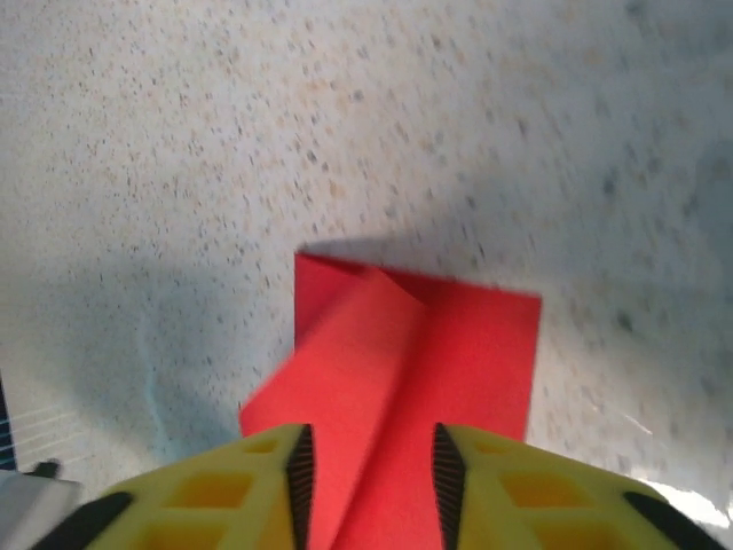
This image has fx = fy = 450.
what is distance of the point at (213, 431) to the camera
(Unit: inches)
Roughly 9.2 inches.
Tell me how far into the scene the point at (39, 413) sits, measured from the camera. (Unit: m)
It's 0.476 metres away.
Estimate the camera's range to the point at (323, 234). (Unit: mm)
Roughly 162 millimetres.
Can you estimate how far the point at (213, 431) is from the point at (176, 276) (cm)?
8.4 centimetres
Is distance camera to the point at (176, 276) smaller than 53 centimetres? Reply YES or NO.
YES
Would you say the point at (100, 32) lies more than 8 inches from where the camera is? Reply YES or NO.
YES
